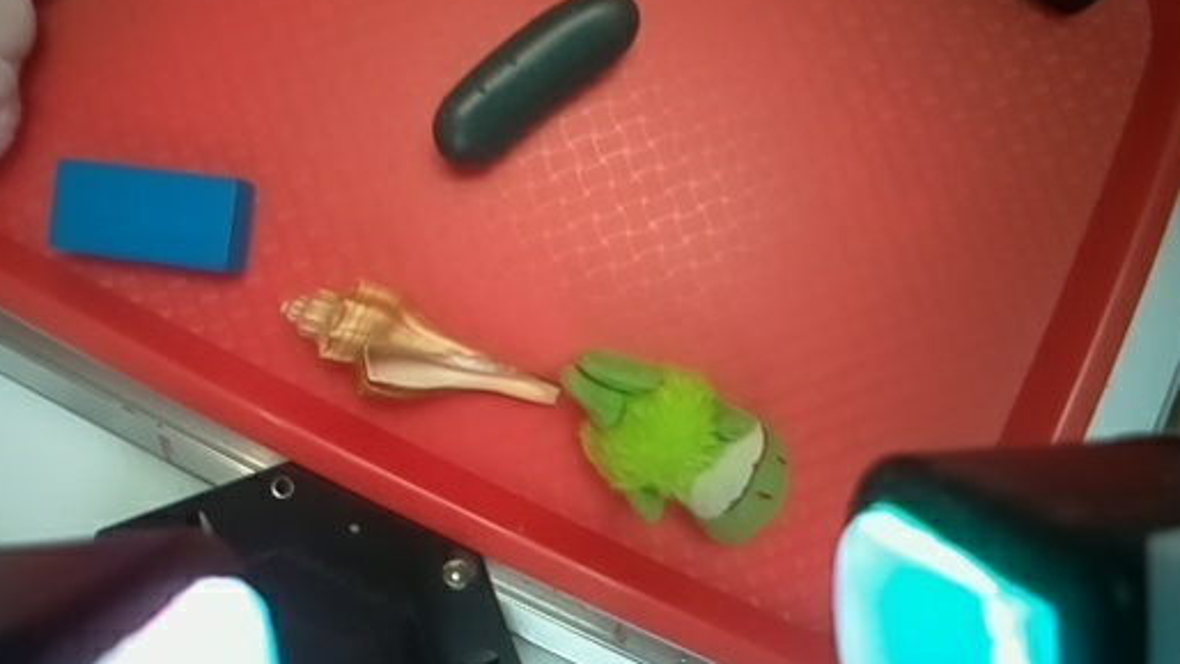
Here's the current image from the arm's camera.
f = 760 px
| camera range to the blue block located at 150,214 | 226 mm |
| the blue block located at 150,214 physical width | 29 mm |
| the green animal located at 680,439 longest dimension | 70 mm |
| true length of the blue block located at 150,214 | 61 mm |
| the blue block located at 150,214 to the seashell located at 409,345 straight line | 91 mm |
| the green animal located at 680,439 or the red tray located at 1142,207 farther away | the red tray |
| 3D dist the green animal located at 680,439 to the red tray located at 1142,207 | 174 mm |
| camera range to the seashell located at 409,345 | 214 mm |
